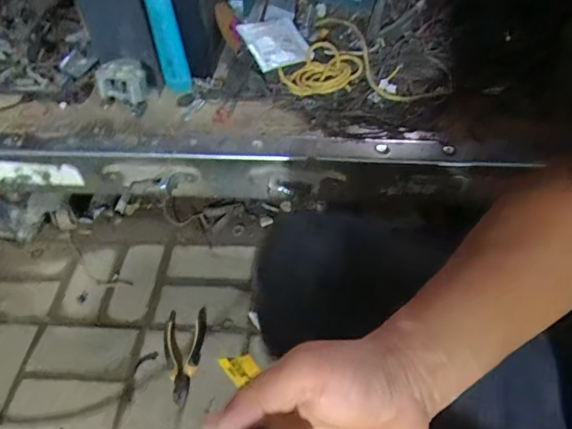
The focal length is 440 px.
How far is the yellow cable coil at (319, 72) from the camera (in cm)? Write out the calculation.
Edges: (278, 77), (362, 59)
Physical size across the view ≈ 14.9 cm
Apparent size = √((362 - 278)² + (77 - 59)²) = 86 px
Depth = focal length × physical size / apparent size = 440 × 14.9 / 86 = 76.2 cm
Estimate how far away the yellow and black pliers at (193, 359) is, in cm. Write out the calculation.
Edges: (202, 306), (180, 407)
Physical size across the view ≈ 18.5 cm
Apparent size = √((202 - 180)² + (407 - 306)²) = 103 px
Depth = focal length × physical size / apparent size = 440 × 18.5 / 103 = 79.0 cm
